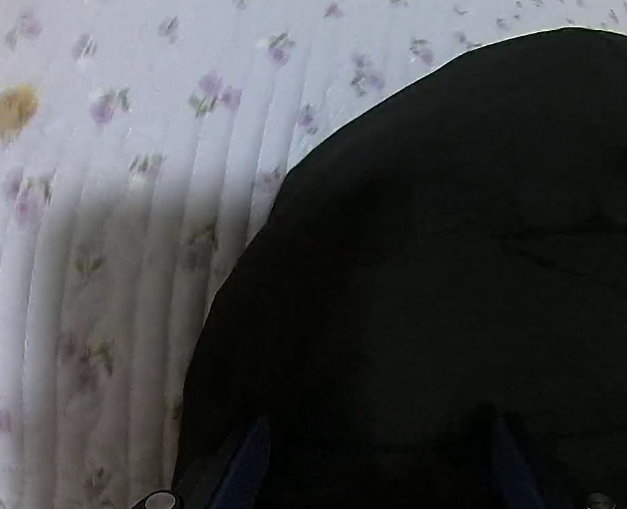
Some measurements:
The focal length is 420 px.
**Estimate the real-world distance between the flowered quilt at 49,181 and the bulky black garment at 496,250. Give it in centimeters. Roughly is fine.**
15 cm

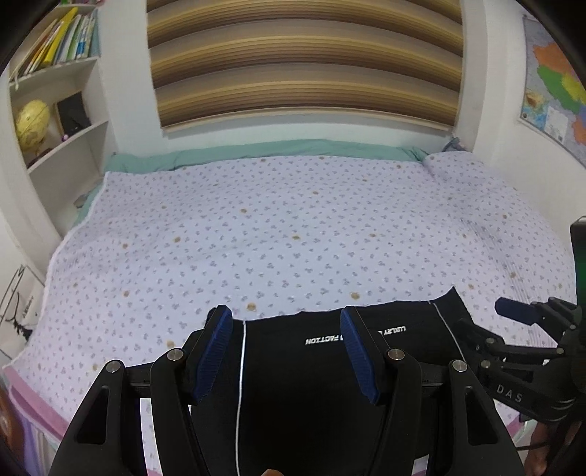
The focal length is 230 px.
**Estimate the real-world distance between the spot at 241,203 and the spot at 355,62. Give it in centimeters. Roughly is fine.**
70 cm

